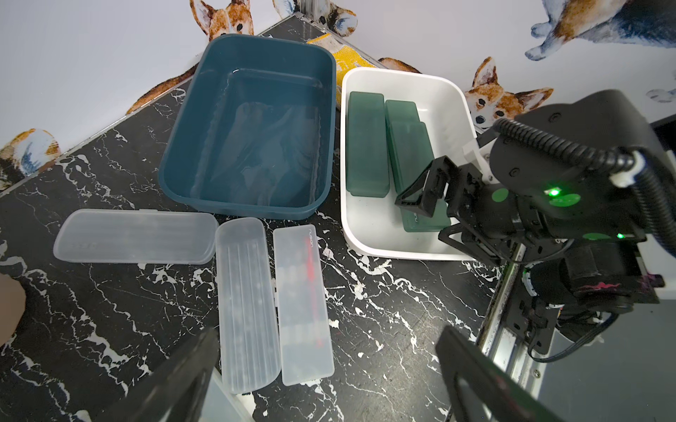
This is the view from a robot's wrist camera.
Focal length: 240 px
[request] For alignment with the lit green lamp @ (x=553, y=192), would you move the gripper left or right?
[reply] right
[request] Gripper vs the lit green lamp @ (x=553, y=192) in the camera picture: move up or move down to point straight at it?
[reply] up
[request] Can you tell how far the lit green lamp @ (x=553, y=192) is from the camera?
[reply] approx. 14.1 centimeters
